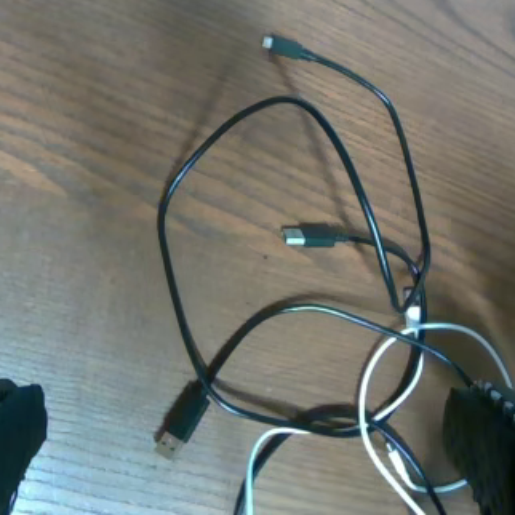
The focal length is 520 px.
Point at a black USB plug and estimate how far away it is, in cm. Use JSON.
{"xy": [187, 411], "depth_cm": 30.6}
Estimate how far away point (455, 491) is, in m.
0.358
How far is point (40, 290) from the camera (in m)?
0.290
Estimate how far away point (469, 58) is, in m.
0.411
